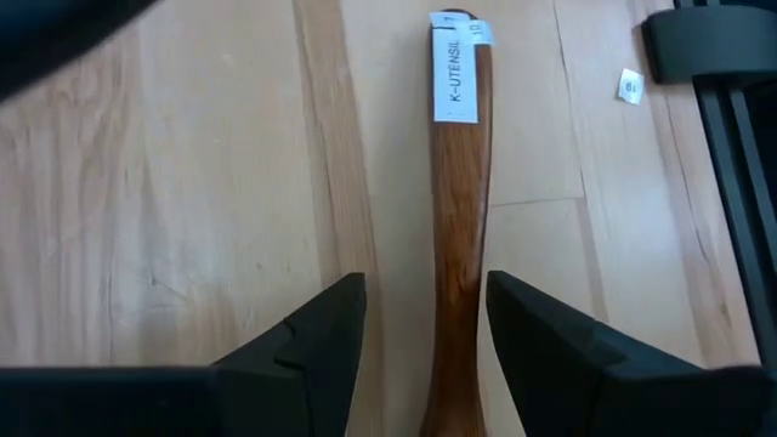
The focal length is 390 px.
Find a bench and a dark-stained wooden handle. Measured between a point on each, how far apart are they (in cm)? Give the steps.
Bench: at (182, 182), depth ≈ 10.8 cm
Dark-stained wooden handle: at (458, 219), depth ≈ 10.5 cm
Offset across the image ≈ 7.6 cm
Depth offset = 10.8 - 10.5 = 0.3 cm
Distance = √(offset across the image² + depth offset²) = √(7.6² + 0.3²) = 7.6 cm
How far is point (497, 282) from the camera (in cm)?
9.7
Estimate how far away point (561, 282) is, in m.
0.12
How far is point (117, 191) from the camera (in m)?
0.10
